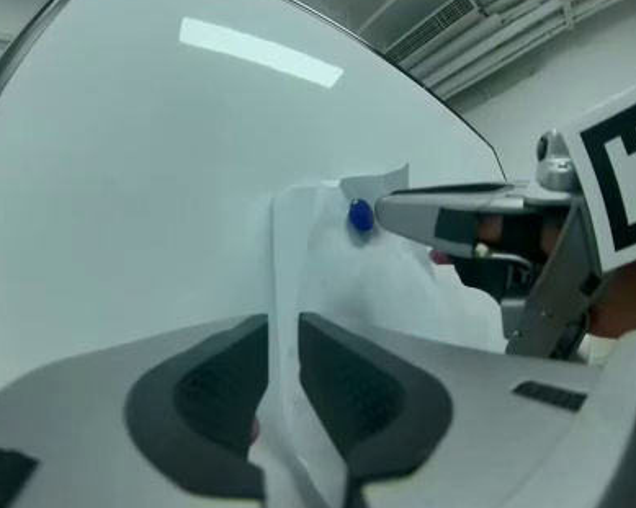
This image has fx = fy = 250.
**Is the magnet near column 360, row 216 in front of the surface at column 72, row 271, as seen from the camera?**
no

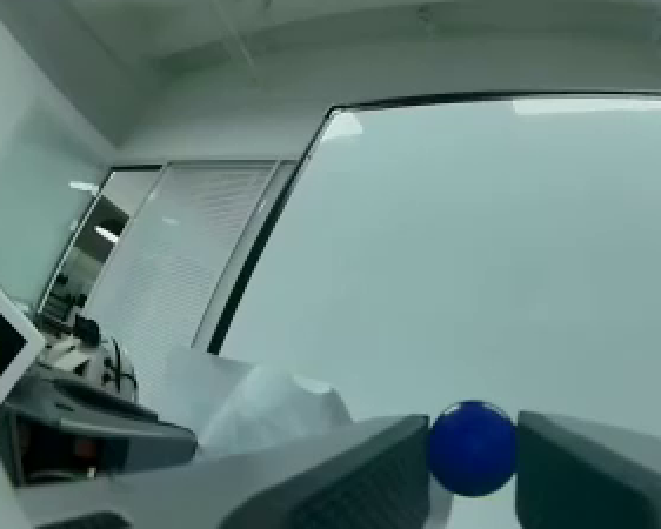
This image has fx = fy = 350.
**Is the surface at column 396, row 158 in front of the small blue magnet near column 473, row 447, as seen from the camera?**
no

